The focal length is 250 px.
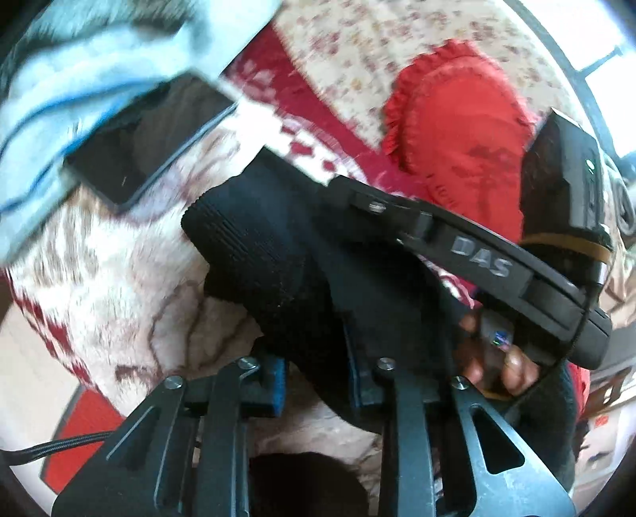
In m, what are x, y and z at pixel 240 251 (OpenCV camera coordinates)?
(-0.033, -0.004, 0.104)

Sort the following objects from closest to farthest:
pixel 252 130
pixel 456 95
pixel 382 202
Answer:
pixel 382 202, pixel 252 130, pixel 456 95

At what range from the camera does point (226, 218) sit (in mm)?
106

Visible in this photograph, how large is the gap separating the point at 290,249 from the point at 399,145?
36.0cm

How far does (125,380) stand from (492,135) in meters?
0.51

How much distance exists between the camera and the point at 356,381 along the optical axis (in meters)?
0.07

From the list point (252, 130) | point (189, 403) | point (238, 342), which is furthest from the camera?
point (252, 130)

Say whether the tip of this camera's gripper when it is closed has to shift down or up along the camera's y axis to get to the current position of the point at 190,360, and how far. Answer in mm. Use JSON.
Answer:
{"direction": "down", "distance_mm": 23}

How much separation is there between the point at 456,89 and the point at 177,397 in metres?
0.45

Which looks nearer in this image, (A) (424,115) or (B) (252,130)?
(B) (252,130)

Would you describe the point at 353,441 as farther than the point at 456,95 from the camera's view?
No

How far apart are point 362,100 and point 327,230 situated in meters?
0.39

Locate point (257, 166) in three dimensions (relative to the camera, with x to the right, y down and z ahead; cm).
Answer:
(-3.6, -5.8, 14.0)

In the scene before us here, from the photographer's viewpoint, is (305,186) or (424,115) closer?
(305,186)

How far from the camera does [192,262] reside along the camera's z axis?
0.13 m

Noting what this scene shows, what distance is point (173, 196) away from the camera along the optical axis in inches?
5.52

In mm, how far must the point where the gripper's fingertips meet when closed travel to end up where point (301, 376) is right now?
39

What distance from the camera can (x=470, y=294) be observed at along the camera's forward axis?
28.8cm

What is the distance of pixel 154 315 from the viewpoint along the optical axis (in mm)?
117

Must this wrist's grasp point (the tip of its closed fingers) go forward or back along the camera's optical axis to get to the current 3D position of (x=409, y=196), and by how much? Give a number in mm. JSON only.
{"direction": "forward", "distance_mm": 138}

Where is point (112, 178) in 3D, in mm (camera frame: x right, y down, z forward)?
(-134, -54, 114)

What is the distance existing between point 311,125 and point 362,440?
1.029ft

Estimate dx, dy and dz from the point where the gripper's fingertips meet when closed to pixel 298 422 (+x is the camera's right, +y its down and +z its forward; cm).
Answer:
(-1.0, 6.9, 0.3)

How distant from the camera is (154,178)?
0.14m

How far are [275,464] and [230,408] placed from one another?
119 millimetres

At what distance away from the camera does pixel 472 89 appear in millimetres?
250

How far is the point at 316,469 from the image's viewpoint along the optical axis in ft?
0.43
